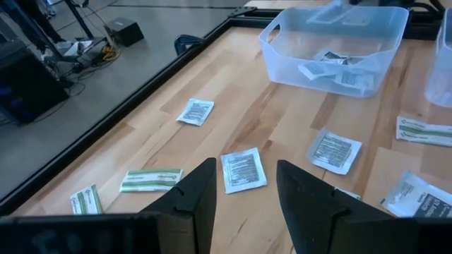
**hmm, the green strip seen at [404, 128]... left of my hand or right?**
Right

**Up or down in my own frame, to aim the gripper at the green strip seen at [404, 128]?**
Down

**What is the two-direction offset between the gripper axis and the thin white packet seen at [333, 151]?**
123 millimeters to the right; 70 millimeters down

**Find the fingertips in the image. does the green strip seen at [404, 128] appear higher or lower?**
Higher

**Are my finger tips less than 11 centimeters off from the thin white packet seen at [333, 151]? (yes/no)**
No

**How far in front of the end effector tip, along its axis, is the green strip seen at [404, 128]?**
Approx. 178 millimeters

